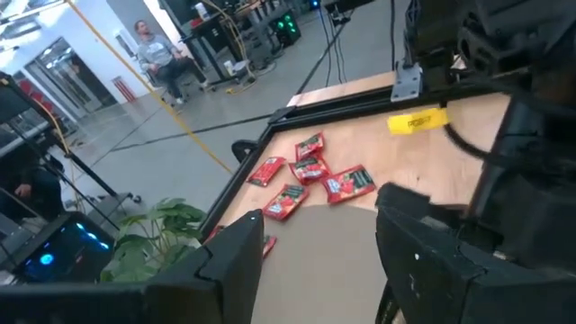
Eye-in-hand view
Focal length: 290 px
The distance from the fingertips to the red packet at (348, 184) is 34.6 cm.
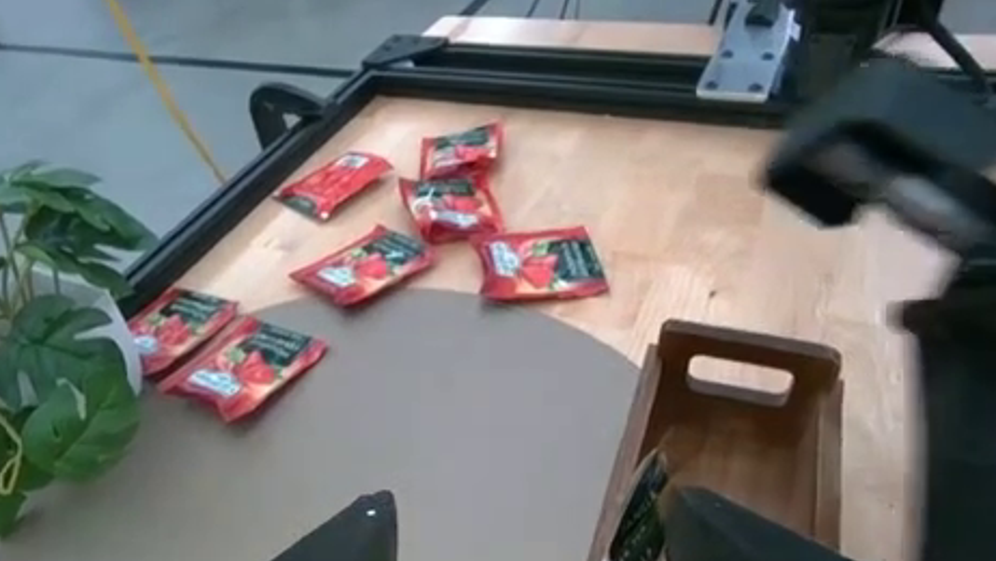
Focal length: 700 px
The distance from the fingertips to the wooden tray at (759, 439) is 23.2 cm.
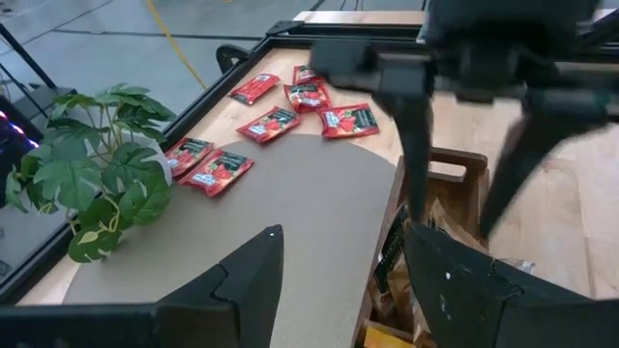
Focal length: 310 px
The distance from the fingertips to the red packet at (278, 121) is 35.6 cm.
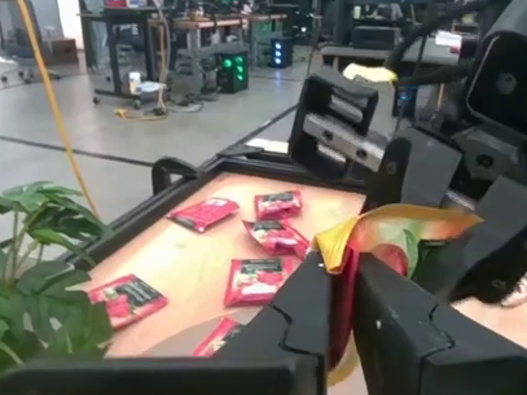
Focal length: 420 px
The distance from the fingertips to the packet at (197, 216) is 43.7 cm.
